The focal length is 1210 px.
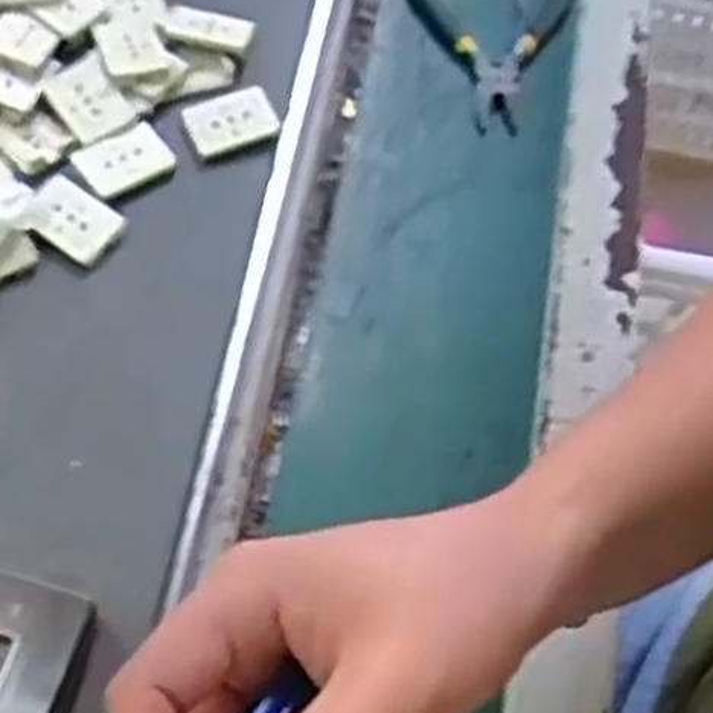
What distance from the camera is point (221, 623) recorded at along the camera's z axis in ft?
0.927

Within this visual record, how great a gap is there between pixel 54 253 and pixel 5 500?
10.5cm

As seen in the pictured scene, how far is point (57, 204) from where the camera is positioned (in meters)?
0.486

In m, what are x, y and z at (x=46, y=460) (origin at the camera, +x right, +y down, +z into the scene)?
(-0.115, 0.039, 0.443)

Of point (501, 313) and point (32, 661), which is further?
point (501, 313)

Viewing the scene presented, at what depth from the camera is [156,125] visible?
1.673 ft

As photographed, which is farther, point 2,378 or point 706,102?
point 706,102

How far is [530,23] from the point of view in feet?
2.026

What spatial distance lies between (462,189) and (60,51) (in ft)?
0.632

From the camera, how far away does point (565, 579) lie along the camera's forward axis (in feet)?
1.027

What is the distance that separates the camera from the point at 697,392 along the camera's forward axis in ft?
1.250

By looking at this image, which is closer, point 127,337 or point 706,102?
point 127,337

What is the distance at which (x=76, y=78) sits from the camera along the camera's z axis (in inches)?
20.06

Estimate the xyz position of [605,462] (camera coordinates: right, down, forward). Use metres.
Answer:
(0.070, 0.030, 0.345)

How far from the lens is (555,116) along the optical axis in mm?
599

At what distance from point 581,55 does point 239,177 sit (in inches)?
7.93

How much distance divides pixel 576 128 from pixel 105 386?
0.269 meters

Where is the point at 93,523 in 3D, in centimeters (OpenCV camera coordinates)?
(-9.5, 6.1, 43.3)

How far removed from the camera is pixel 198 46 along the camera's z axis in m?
0.533

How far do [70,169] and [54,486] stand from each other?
139 mm

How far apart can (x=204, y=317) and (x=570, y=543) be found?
230 mm

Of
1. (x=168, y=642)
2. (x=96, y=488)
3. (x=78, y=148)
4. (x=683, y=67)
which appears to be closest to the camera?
(x=168, y=642)

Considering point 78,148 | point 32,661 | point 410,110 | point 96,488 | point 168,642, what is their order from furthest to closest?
point 410,110 → point 78,148 → point 96,488 → point 32,661 → point 168,642
